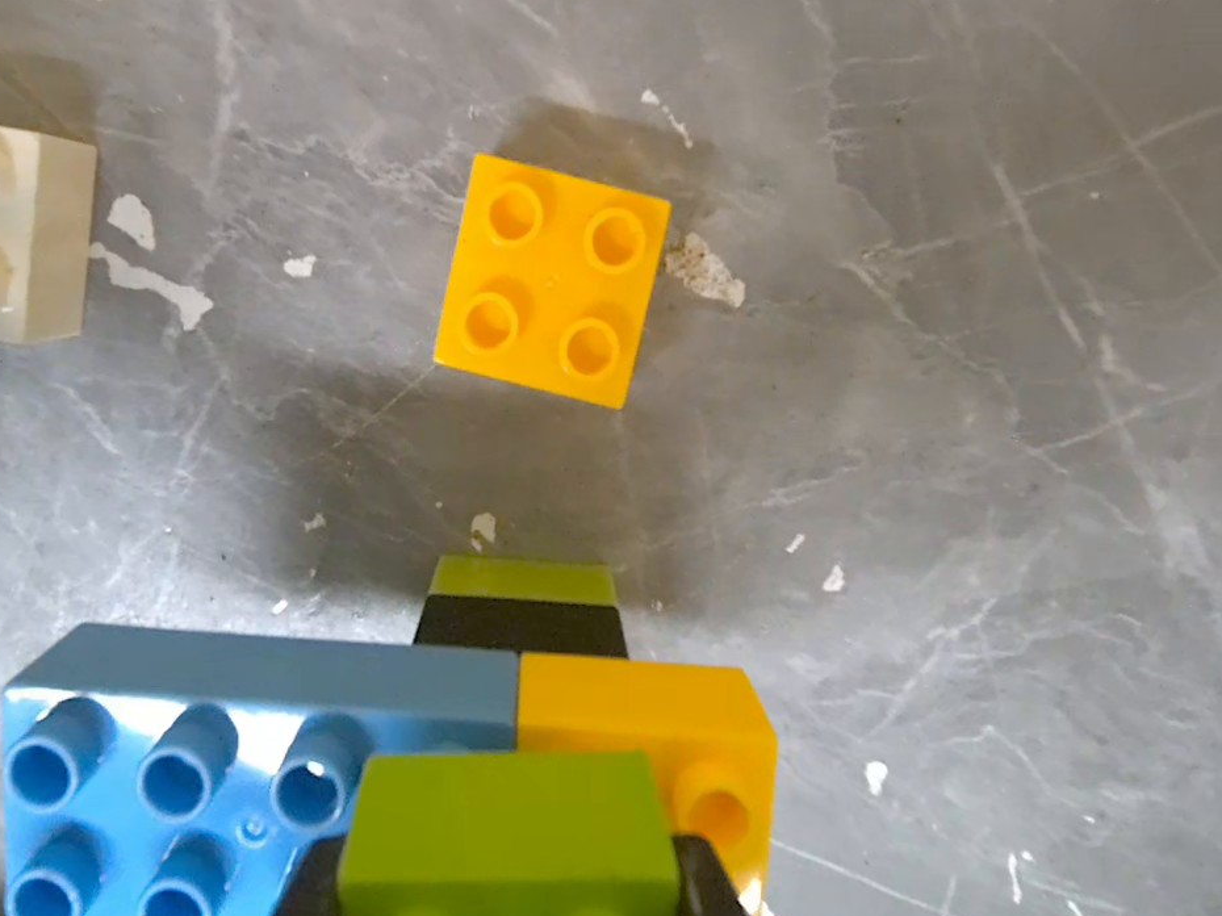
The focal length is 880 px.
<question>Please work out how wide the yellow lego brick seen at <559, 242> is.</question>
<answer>3.1 cm.</answer>
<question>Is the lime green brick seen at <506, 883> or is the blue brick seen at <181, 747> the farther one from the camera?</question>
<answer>The blue brick.</answer>
